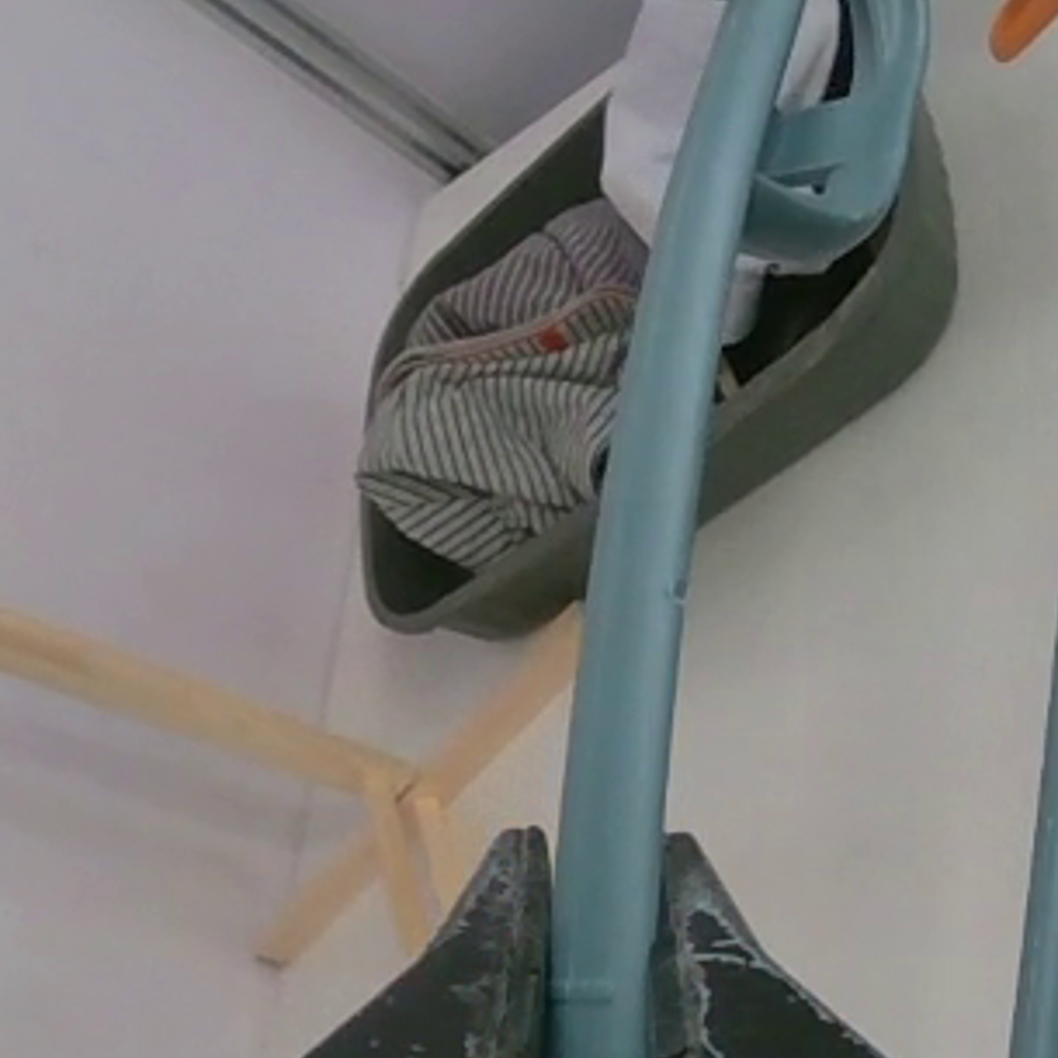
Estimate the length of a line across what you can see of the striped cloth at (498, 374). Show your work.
True size ≈ 16.9 cm
Edges: (458, 565), (528, 239)
Apparent size = √((528 − 458)² + (565 − 239)²) = 333 px
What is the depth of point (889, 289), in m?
0.588
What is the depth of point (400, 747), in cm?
80.5
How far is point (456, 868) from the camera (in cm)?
72.9
